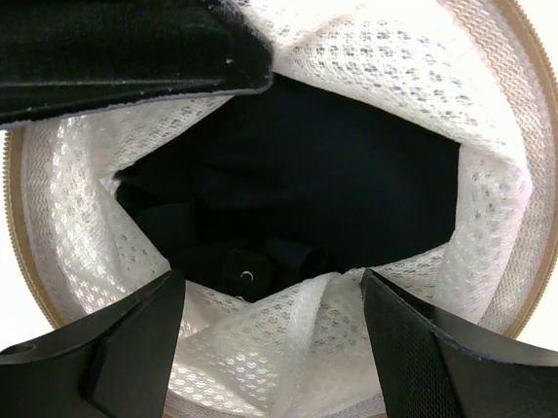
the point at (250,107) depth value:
14.3 cm
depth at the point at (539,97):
11.8 cm
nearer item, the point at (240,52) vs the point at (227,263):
The point at (240,52)
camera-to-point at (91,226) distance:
13.0 cm
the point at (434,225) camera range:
14.5 cm
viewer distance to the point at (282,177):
14.8 cm
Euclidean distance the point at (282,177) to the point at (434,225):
6.0 cm
